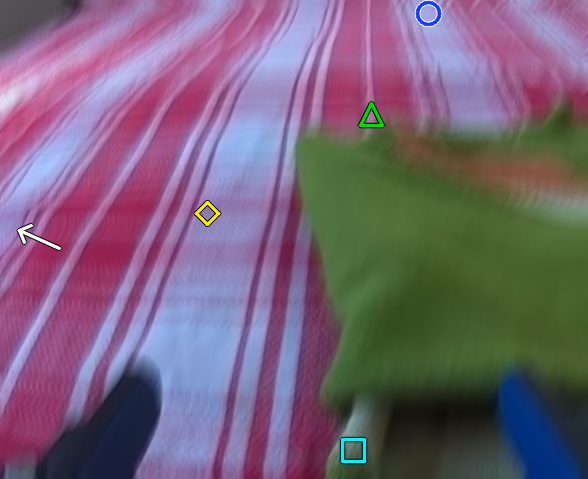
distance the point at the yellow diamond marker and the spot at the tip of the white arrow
About 11.7 centimeters, straight-line.

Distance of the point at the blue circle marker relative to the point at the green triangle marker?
30.9 centimeters or so.

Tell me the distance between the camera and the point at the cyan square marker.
I'd estimate 11.8 centimeters.

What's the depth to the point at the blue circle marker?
Roughly 51.3 centimeters from the viewpoint.

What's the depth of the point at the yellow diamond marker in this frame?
23.4 centimeters from the camera.

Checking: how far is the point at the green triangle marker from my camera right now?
Close to 29.9 centimeters.

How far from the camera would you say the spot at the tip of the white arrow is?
Depth: 24.2 centimeters.

